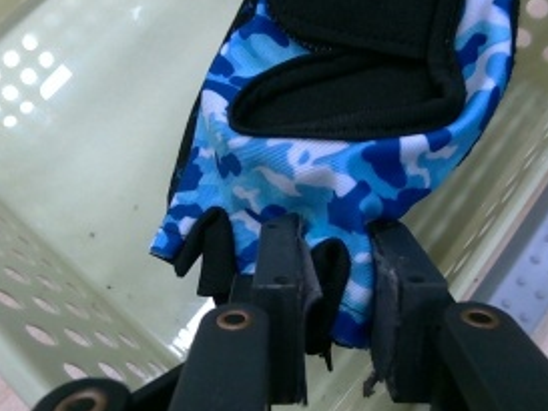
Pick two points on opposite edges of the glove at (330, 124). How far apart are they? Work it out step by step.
Real size ≈ 5.8 cm
Endpoints: (207, 75), (449, 173)
Size in pixels = √((449 − 207)² + (173 − 75)²) = 261 px
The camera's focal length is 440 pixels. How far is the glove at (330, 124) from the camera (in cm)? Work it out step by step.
Depth = focal length × real size / size in pixels = 440 × 5.8 / 261 = 9.8 cm
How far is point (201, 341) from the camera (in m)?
0.064
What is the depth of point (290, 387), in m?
0.075
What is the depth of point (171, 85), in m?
0.217
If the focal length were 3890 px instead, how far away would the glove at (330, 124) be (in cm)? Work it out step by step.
Depth = focal length × real size / size in pixels = 3890 × 5.8 / 261 = 86.4 cm
